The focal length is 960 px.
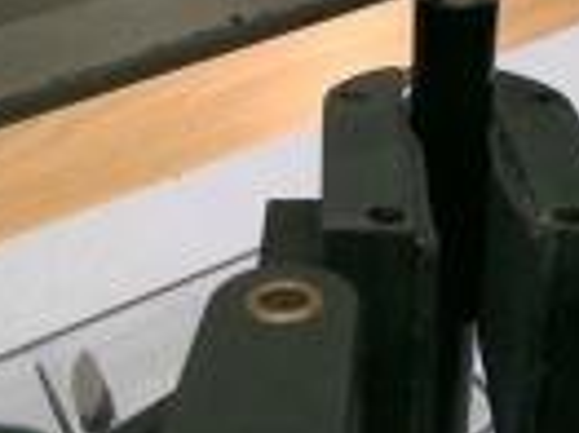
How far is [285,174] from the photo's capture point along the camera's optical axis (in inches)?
15.68

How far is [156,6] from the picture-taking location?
165.6 cm

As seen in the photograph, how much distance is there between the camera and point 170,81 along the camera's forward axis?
0.48m

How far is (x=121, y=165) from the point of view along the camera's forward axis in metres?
0.44

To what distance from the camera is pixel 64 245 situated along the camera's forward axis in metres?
0.37

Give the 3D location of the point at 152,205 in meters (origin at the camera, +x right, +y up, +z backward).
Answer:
(-0.054, 0.005, -0.389)

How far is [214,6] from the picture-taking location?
1652 millimetres

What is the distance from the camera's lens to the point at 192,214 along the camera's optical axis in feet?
1.26

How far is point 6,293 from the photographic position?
0.36 m

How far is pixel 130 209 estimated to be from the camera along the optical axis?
388mm
